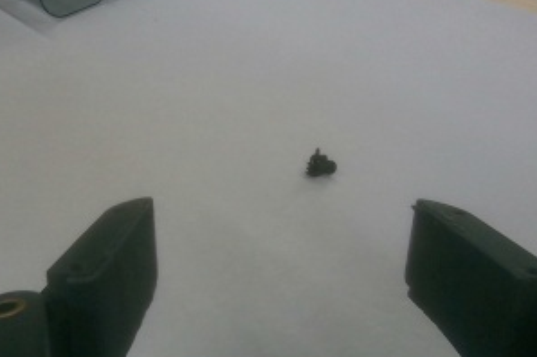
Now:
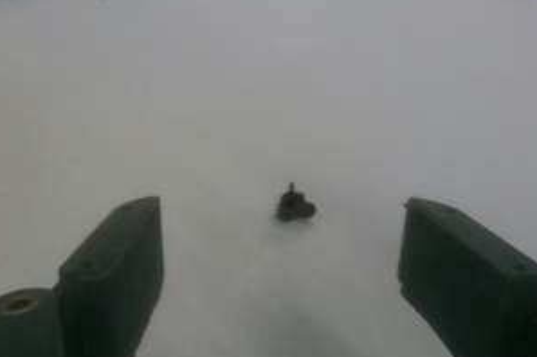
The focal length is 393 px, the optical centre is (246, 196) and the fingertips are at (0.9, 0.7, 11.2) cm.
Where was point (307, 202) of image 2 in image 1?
[330, 161]
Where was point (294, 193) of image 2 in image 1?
[320, 155]
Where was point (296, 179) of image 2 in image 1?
[319, 147]
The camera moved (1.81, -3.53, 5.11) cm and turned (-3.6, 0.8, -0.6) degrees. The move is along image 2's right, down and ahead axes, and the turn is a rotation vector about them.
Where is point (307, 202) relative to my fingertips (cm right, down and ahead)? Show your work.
Same point in image 1: (330, 161)
Lens distortion: small
Corrected for the turn = (330, 161) rotated by (3.6, -0.8, 0.6) degrees = (325, 137)
Parallax in y = 137 - 202 = -65 px
Pixels from centre = 137 - 196 = -59 px
Depth = (focal length * move down - pixels from centre * move ahead) / parallax = (393 * (-3.53) - (-59) * 5.11) / (-65) = (-1387.29 - (-301.49)) / (-65) = -1085.8 / (-65) = 16.7 cm
Right of the camera = (x - centre x) * depth / focal length = (307 - 246) * 16.7 / 393 = 2.6 cm
Down from the camera = (y - centre y) * depth / focal length = (202 - 196) * 16.7 / 393 = 0.3 cm
Offset = (right, down, depth) - fingertips = (2.6, 0.3, 16.7) - (0.9, 0.7, 11.2) = (1.7, -0.4, 5.5) cm
Would the fingertips close on that exact spot? no
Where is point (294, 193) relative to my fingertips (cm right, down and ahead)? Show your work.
Same point in image 1: (320, 155)
Lens distortion: small
Corrected for the turn = (320, 155) rotated by (3.6, -0.8, 0.6) degrees = (315, 131)
Parallax in y = 131 - 193 = -62 px
Pixels from centre = 131 - 196 = -65 px
Depth = (focal length * move down - pixels from centre * move ahead) / parallax = (393 * (-3.53) - (-65) * 5.11) / (-62) = (-1387.29 - (-332.15)) / (-62) = -1055.14 / (-62) = 17.0 cm
Right of the camera = (x - centre x) * depth / focal length = (294 - 246) * 17.0 / 393 = 2.1 cm
Down from the camera = (y - centre y) * depth / focal length = (193 - 196) * 17.0 / 393 = -0.1 cm
Offset = (right, down, depth) - fingertips = (2.1, -0.1, 17.0) - (0.9, 0.7, 11.2) = (1.2, -0.8, 5.8) cm
Would the fingertips close on that exact spot? no
